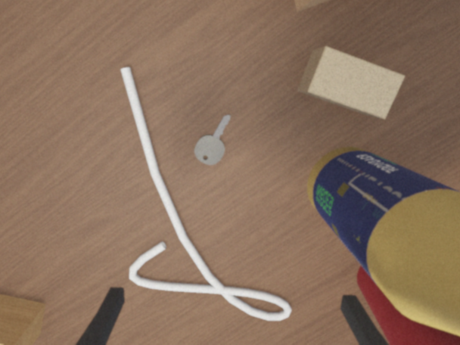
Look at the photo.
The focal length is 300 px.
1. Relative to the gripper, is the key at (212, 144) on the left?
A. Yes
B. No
A.
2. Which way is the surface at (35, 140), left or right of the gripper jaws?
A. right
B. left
B.
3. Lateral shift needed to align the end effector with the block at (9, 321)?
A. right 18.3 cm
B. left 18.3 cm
B.
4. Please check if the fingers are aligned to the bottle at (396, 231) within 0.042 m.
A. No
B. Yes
A.
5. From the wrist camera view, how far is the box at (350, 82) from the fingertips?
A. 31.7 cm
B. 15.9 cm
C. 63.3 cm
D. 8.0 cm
B.
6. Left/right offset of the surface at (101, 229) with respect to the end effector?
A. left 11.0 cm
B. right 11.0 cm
A.
